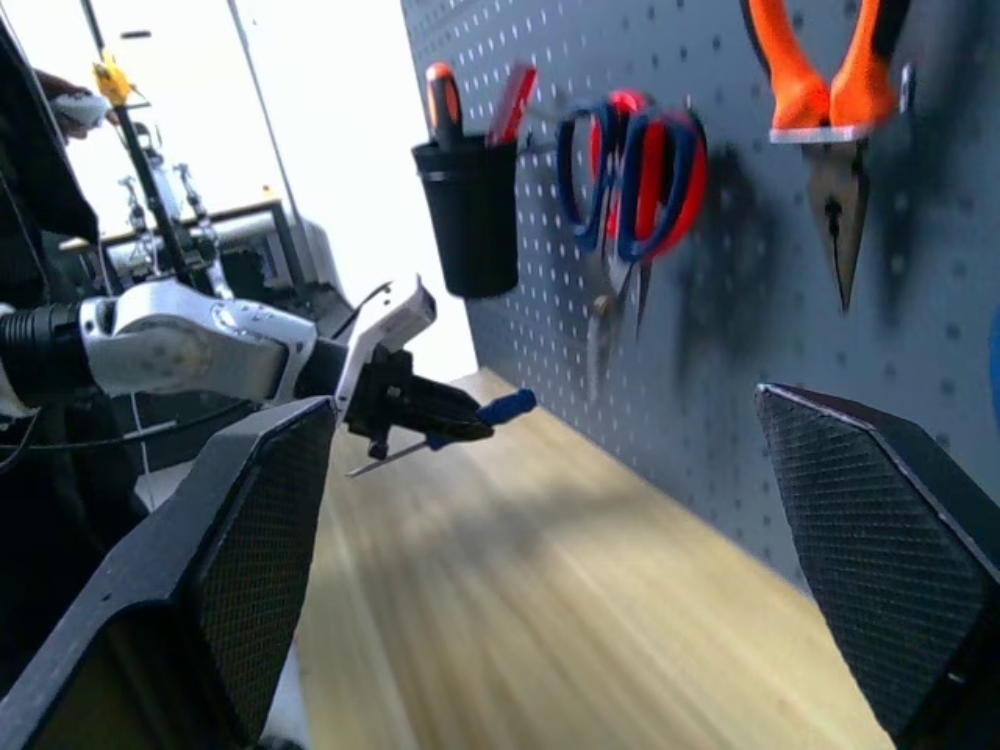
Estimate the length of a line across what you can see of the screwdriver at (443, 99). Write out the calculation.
Physical span ≈ 6.0 cm
Edges: (439, 62), (449, 148)
Apparent span = √((449 - 439)² + (148 - 62)²) = 87 px
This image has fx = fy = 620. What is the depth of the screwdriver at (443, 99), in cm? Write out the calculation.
Depth = focal length × physical span / apparent span = 620 × 6.0 / 87 = 42.8 cm
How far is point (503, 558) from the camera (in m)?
0.462
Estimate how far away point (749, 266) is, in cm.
31.3
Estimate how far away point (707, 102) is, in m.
0.303
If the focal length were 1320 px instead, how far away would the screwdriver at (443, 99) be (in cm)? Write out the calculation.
Depth = focal length × physical span / apparent span = 1320 × 6.0 / 87 = 91.0 cm
